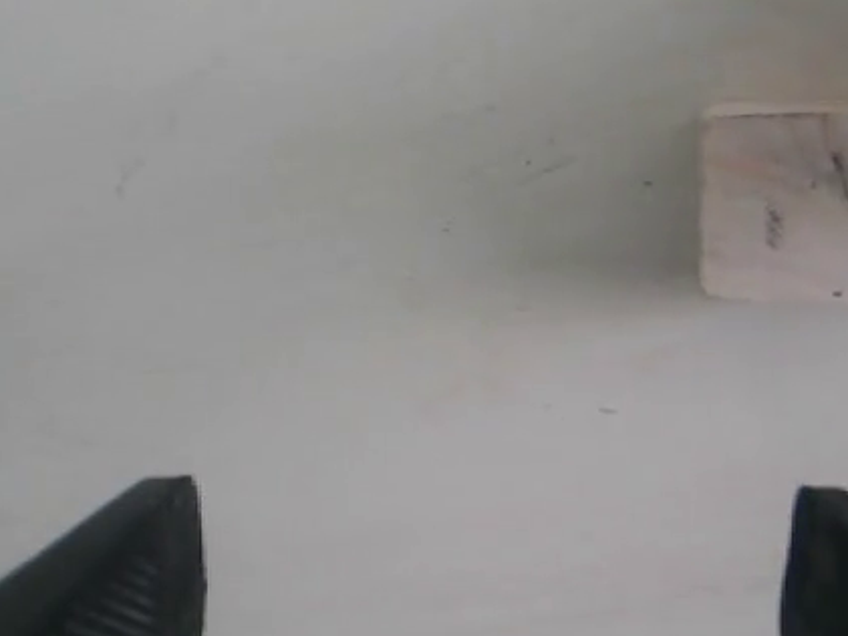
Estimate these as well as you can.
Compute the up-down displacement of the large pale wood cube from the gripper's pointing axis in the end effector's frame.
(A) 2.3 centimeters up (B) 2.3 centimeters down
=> (A) 2.3 centimeters up
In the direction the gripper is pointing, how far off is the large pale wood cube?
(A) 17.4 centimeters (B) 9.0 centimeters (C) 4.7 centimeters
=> (B) 9.0 centimeters
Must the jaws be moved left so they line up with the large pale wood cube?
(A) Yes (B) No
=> (B) No
